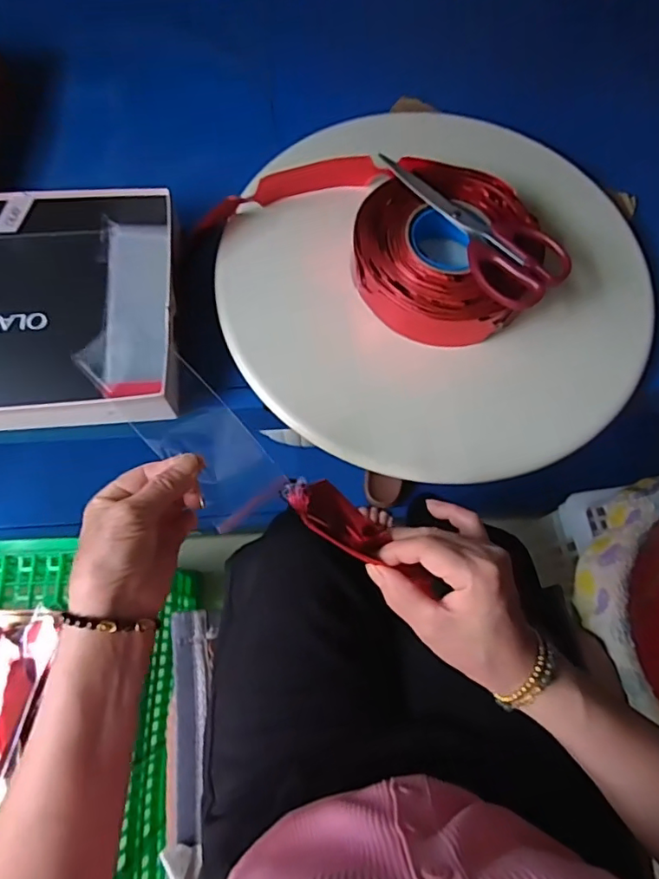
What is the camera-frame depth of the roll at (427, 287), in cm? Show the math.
Edge pixels: (431, 163), (431, 345)
True span parallel to the image plane ≈ 16.9 cm
Span in pixels = 345 - 163 = 182 px
Focal length ≈ 530 px
Depth = focal length * true span / span in pixels = 530 * 16.9 / 182 = 49.2 cm
